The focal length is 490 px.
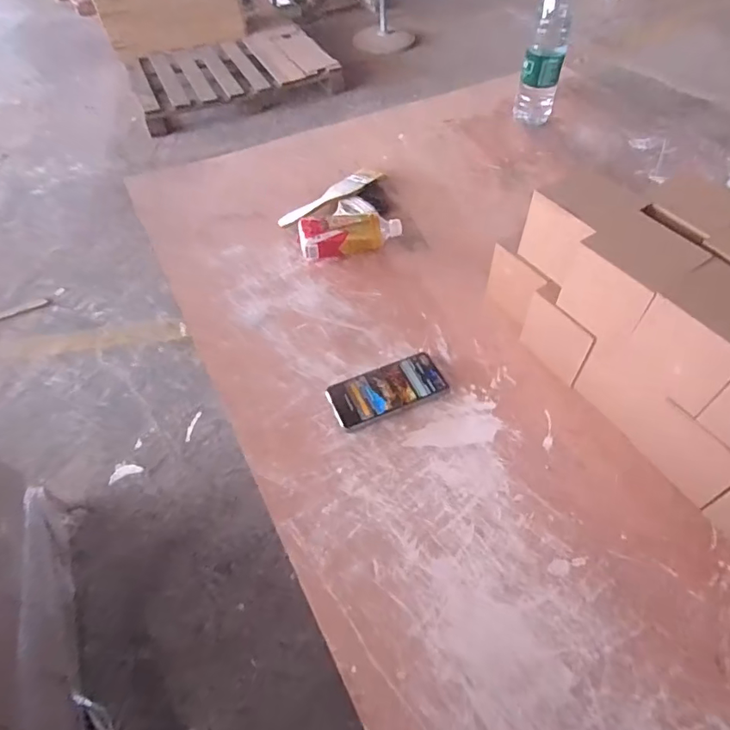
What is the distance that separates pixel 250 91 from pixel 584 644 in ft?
9.19

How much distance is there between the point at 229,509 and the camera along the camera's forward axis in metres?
1.35

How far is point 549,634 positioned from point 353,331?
0.47m

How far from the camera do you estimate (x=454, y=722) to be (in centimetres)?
48.9

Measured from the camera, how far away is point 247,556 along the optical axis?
4.183 feet

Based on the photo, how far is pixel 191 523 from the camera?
1338 mm

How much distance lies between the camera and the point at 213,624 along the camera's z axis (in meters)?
1.20

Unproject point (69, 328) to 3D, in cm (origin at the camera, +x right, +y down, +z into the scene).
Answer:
(-102.3, -13.4, 174.9)

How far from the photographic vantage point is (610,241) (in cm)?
56.5

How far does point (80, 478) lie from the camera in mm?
1411

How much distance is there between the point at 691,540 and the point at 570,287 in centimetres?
33.3

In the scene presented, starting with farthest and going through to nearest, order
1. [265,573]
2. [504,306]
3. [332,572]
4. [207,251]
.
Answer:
[265,573] > [207,251] > [504,306] > [332,572]

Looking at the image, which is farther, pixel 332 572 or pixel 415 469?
pixel 415 469

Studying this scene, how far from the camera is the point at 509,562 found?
575 millimetres

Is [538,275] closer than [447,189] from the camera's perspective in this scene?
Yes

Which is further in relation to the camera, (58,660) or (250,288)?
(58,660)

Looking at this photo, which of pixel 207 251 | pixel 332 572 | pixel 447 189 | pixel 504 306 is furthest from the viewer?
pixel 447 189

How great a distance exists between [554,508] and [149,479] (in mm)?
1165

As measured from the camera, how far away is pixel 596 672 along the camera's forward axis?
20.02 inches

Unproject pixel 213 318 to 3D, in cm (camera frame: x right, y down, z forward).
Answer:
(-24.6, -7.8, 81.2)

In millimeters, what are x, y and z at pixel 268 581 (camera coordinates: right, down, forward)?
(-226, 506, 1216)

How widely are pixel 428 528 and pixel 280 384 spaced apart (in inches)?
11.37

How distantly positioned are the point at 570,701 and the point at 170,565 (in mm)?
1057
